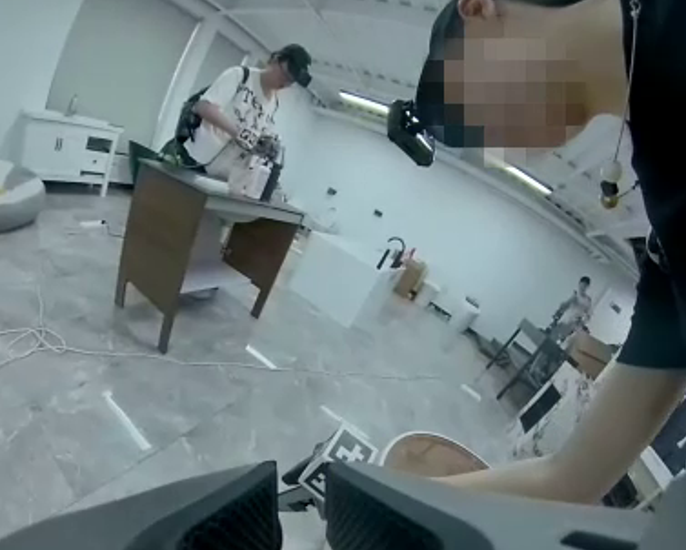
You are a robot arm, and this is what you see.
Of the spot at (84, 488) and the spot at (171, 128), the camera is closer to the spot at (84, 488).
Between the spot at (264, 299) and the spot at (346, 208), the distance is 413 cm.
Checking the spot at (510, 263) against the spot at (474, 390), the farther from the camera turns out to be the spot at (510, 263).
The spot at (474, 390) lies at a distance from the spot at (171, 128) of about 477 cm.
